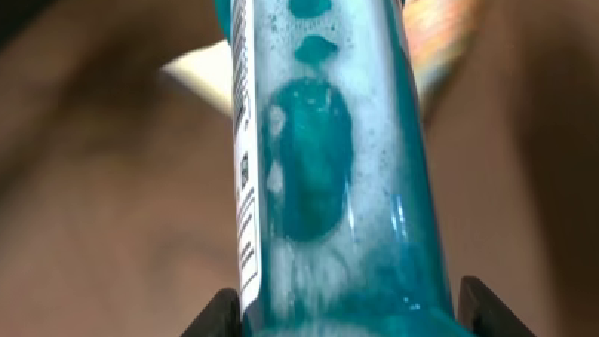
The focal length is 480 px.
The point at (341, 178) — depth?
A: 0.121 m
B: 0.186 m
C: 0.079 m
C: 0.079 m
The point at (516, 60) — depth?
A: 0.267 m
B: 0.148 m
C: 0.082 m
A: 0.267 m
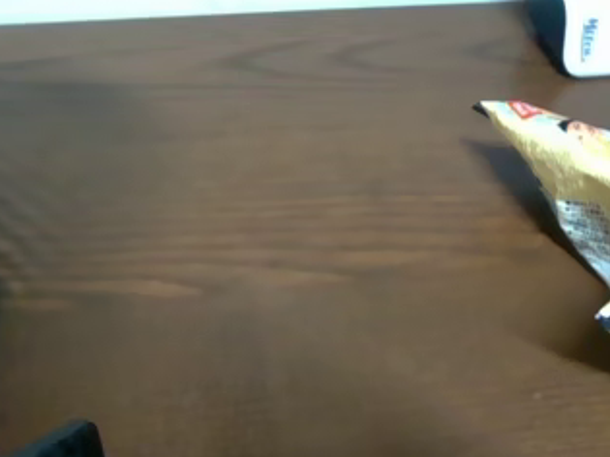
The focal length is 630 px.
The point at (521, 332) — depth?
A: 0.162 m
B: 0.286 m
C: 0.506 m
B: 0.286 m
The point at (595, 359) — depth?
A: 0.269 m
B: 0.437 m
A: 0.269 m
